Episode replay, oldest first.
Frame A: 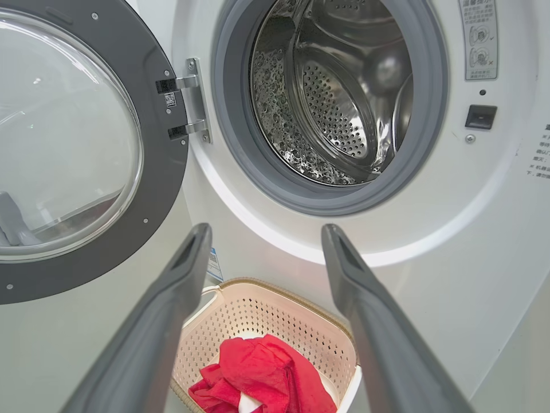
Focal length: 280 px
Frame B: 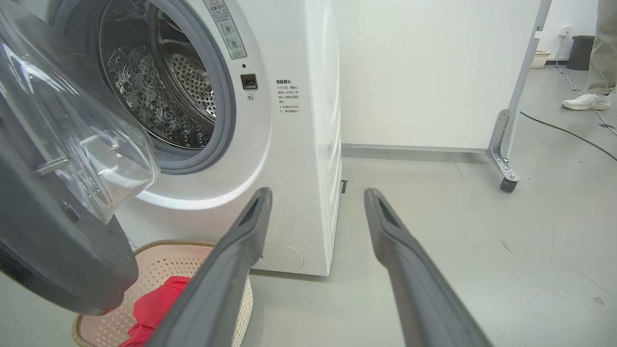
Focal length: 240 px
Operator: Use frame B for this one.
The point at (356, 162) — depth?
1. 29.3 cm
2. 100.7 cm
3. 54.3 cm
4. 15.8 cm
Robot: 2
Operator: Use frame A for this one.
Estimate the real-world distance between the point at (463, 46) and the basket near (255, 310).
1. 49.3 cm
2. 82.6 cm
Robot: 1
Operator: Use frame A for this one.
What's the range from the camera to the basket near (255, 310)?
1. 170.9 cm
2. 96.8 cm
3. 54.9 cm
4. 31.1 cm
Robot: 3
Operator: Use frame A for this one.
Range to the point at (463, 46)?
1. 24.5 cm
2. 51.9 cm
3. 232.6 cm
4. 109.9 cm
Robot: 1
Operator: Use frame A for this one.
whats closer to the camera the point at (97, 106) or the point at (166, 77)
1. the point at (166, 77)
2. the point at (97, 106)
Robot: 2
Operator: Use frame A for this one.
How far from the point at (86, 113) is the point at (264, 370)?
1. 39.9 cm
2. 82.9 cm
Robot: 1
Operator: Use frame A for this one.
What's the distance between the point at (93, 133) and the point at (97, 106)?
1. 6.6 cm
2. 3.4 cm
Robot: 2
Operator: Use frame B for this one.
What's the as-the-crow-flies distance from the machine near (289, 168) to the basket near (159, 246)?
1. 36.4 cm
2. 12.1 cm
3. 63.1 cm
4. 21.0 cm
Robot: 1
